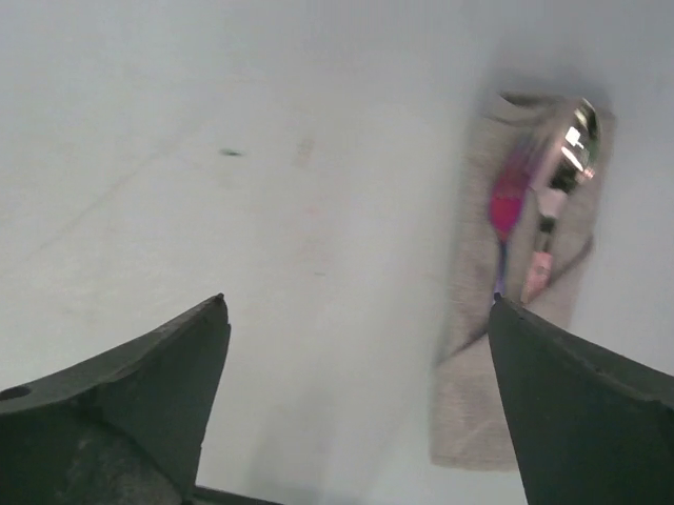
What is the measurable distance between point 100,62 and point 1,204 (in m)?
0.114

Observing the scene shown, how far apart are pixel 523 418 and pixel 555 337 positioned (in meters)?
0.026

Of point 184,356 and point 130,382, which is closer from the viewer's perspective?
point 130,382

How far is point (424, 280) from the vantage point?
0.315 meters

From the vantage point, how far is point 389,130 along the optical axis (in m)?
0.293

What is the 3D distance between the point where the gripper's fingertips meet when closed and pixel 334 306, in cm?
17.2

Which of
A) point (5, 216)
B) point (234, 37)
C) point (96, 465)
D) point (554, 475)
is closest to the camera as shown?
point (96, 465)

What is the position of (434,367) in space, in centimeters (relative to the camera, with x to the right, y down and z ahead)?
(7.2, 8.5, 33.0)

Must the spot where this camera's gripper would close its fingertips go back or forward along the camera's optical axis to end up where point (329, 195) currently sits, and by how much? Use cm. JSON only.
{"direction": "forward", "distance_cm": 15.3}

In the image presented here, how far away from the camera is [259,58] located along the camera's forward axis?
0.284 m

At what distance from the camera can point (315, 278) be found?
1.034 feet

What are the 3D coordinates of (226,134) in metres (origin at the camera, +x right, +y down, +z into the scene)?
(-0.070, -0.076, 0.294)

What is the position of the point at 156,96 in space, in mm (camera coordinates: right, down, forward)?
(-112, -98, 289)

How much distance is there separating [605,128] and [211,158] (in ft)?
0.818

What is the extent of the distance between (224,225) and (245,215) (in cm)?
1.6

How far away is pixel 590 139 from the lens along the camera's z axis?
26.7 cm

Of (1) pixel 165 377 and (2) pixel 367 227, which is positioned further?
(2) pixel 367 227

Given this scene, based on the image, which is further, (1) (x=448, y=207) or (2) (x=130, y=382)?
(1) (x=448, y=207)

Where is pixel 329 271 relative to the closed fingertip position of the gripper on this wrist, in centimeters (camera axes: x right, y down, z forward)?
(-1.2, -0.4, 16.5)

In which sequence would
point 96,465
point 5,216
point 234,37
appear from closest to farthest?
point 96,465 → point 234,37 → point 5,216

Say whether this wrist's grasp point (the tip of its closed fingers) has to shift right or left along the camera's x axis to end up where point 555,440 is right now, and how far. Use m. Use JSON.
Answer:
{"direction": "right", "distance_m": 0.040}

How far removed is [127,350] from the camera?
0.326 feet

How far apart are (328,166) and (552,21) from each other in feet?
0.556

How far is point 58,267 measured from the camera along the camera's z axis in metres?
0.314

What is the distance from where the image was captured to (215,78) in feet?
0.939

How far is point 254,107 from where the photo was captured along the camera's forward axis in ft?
0.952

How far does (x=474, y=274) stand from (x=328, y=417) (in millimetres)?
152
